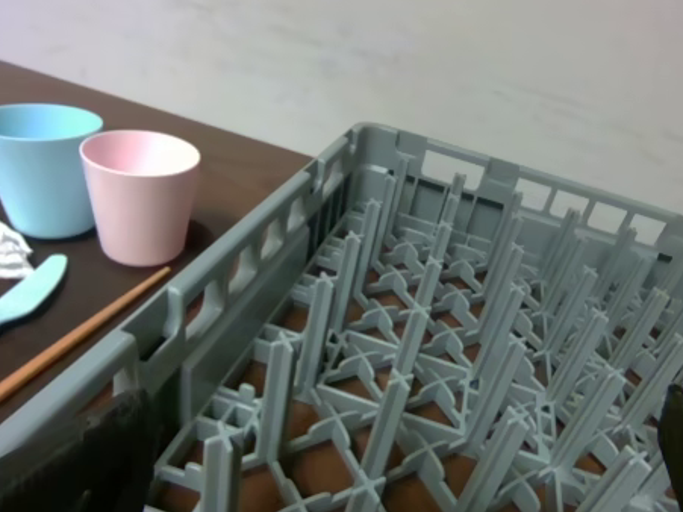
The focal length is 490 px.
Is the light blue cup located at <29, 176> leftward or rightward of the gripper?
left

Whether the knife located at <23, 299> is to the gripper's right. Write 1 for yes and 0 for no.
0

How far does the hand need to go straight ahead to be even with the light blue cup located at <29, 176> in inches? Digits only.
9.7

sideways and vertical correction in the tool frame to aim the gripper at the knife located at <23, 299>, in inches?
9.6 left, 3.3 down

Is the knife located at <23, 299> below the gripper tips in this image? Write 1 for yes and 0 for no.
0

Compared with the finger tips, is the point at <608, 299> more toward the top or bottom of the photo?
top

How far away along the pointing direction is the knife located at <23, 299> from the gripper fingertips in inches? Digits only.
7.5

